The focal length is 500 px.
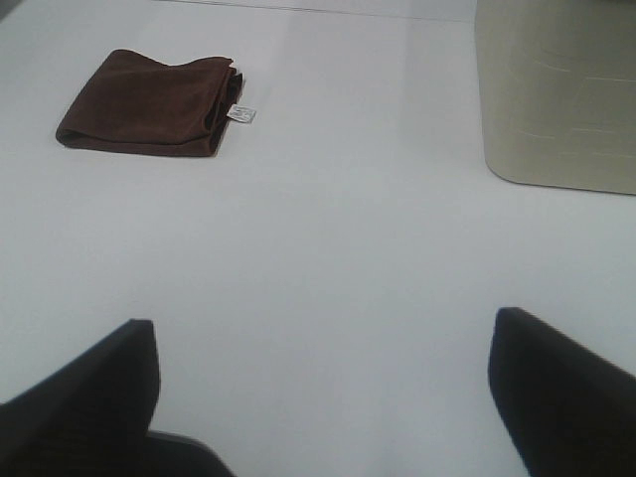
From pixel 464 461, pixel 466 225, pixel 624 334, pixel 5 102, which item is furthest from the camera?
pixel 5 102

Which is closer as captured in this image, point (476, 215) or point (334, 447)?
point (334, 447)

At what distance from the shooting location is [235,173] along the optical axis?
49.4 cm

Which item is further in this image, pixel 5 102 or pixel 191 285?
pixel 5 102

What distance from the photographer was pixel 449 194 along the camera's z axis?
1.560ft

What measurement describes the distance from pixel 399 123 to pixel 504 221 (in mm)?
158

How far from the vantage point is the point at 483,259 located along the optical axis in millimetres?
427

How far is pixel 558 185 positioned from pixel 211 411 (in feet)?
1.21

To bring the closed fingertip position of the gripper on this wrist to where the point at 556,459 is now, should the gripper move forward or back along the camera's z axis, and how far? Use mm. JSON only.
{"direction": "back", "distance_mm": 27}

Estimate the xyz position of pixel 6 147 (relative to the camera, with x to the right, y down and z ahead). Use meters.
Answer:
(-0.321, -0.076, 0.518)

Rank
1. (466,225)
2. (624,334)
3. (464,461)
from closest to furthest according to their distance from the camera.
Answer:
(464,461)
(624,334)
(466,225)

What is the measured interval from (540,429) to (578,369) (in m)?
0.02

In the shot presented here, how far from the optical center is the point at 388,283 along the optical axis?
16.25 inches

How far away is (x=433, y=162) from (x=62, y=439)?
46.1 centimetres

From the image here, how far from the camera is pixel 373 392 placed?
356mm

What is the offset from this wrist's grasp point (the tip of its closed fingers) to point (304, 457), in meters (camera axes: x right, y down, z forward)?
(-0.009, 0.124, 0.209)

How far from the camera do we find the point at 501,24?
18.33 inches

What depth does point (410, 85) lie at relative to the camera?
582mm

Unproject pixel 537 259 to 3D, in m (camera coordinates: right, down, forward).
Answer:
(0.187, 0.033, 0.427)

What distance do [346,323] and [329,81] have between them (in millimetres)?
315

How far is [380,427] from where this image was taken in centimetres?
34.1

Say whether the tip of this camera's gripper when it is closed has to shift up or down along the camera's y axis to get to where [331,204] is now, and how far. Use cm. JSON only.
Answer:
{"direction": "up", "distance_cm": 4.8}

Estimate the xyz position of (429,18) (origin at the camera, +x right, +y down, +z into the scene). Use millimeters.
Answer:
(150, -273, 674)

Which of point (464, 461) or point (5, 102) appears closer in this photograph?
point (464, 461)

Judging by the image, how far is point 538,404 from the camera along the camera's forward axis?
99 mm

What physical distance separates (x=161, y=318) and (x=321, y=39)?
1.377 ft

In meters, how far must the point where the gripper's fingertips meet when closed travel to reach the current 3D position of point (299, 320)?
0.28
